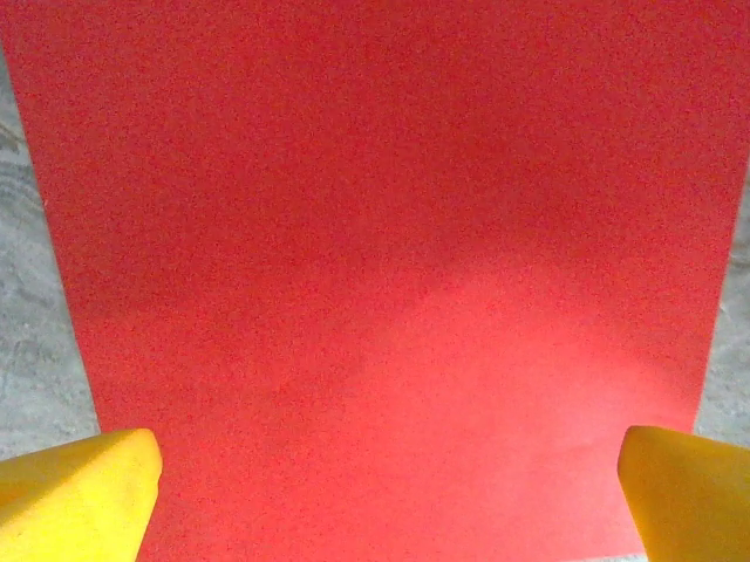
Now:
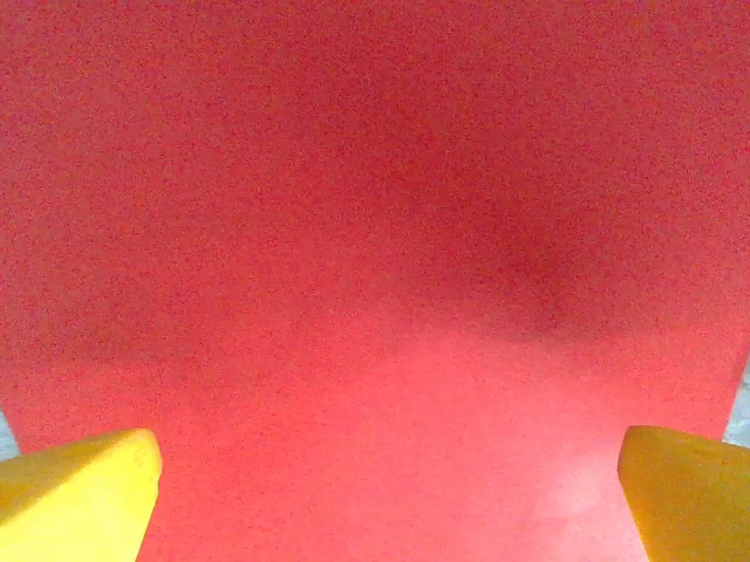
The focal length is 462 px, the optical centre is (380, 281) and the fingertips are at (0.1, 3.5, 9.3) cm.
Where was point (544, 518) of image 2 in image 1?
[558, 448]
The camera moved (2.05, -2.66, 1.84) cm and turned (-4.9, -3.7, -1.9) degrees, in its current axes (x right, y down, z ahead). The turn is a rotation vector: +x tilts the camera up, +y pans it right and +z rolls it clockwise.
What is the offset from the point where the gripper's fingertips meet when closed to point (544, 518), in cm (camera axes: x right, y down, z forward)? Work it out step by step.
Same point in image 1: (558, 448)
Lens distortion: small
Corrected for the turn = (558, 448) rotated by (4.9, 3.7, 1.9) degrees = (583, 415)
Shift in y = 415 − 518 = -103 px
Pixels from centre = 415 − 281 = 134 px
Depth = (focal length × move down − pixels from centre × move ahead) ÷ shift = (462 × (-2.66) − 134 × 1.84) ÷ (-103) = (-1228.92 − 246.56) ÷ (-103) = -1475.48 ÷ (-103) = 14.3 cm
Right of the camera = (x − centre x) × depth ÷ focal length = (544 − 380) × 14.3 ÷ 462 = 5.1 cm
Down from the camera = (y − centre y) × depth ÷ focal length = (518 − 281) × 14.3 ÷ 462 = 7.3 cm
From the fingertips = (right, down, depth) − fingertips = (5.1, 7.3, 14.3) − (0.1, 3.5, 9.3) = (5.0, 3.8, 5.0) cm
Between the fingers? no
